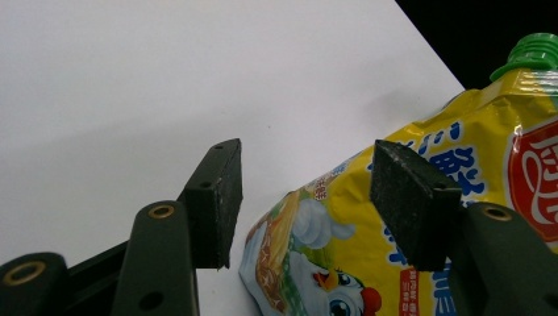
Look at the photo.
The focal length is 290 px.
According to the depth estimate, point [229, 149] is 9.8 cm from the camera.
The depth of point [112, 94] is 21.1 cm.
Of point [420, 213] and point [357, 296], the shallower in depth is point [420, 213].
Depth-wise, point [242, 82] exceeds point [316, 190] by 11.3 cm.
